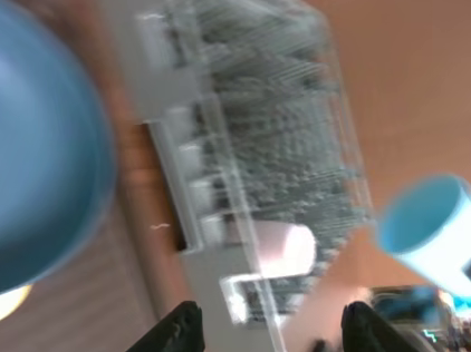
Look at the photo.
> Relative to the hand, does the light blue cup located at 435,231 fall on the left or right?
right
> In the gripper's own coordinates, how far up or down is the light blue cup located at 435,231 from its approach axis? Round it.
down 3 in
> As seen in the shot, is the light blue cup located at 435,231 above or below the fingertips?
above
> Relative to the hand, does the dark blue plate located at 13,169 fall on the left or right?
left
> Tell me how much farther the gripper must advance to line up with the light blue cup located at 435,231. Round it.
about 6 in
